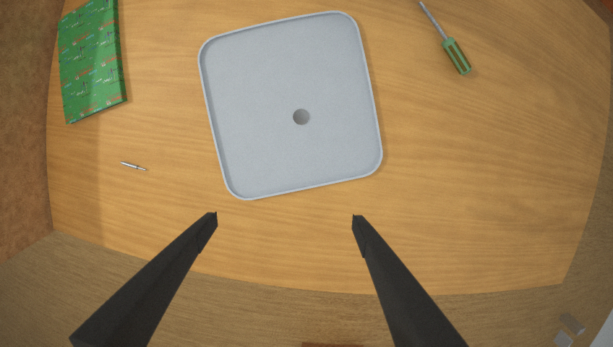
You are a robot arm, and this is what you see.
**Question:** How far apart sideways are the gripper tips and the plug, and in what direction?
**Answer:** 27.5 cm to the left

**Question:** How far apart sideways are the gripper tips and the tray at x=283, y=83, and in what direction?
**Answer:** 1.7 cm to the left

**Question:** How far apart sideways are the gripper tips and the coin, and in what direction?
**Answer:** 1.0 cm to the right

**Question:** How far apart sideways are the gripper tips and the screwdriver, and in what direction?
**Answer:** 24.2 cm to the right

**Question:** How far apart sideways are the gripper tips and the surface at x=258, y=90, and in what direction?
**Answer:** 5.3 cm to the left

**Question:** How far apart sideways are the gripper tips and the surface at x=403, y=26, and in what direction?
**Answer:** 17.2 cm to the right

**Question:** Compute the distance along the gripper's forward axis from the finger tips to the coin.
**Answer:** 25.5 cm

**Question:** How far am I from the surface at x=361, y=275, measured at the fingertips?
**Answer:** 35.5 cm

